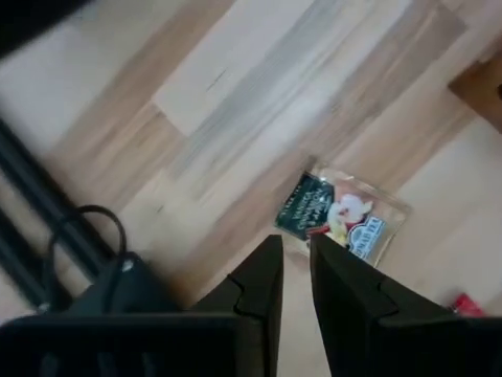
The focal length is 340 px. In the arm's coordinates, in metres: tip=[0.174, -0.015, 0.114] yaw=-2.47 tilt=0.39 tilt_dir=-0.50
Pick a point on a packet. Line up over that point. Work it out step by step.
Packet: at (335, 207)
Where the gripper would land: (311, 221)
Offset right in the picture ~ 0.015 m
Offset up in the picture ~ 0.010 m
Picture right, in the arm's axes = (cos(yaw), sin(yaw)) = (cos(-2.47), sin(-2.47)) = (-0.783, -0.622)
Picture up, in the arm's axes = (-sin(yaw), cos(yaw)) = (0.622, -0.783)
Move = offset right * picture right + offset up * picture up = 0.015 * (-0.783, -0.622) + 0.010 * (0.622, -0.783) = (-0.006, -0.017) m
New position = tip + move = (0.174, -0.015) + (-0.006, -0.017) = (0.168, -0.032) m
Length of the move = sqrt((-0.006)**2 + (-0.017)**2) = 0.018 m
Lined up before moving (within 0.02 m)? 0.018 < 0.02, so yes
